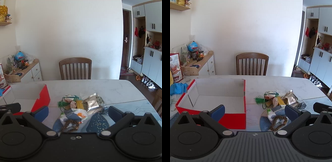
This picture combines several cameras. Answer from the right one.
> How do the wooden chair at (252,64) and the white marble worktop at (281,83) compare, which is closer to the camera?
The white marble worktop.
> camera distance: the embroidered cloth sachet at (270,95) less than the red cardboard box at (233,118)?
No.
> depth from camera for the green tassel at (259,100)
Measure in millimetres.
About 485 mm.
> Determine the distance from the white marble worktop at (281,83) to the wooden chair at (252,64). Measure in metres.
About 0.745 m.
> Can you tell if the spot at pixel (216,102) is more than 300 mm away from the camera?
Yes.
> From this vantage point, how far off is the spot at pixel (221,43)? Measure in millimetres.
About 1165 mm.
